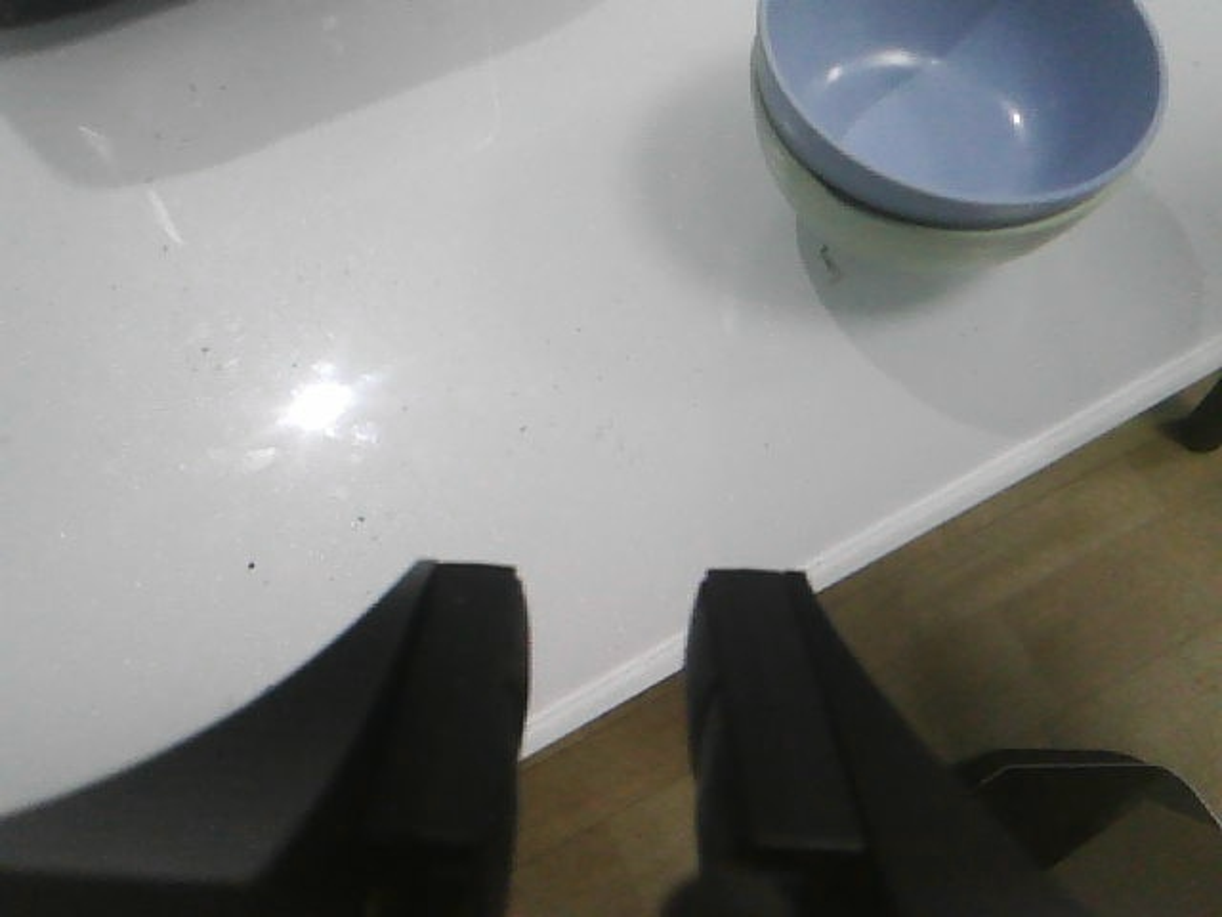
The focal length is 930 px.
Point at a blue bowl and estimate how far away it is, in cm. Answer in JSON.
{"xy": [948, 113], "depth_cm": 36.0}
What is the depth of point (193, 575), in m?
0.311
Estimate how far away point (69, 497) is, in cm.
32.5
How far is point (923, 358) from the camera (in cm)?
33.5
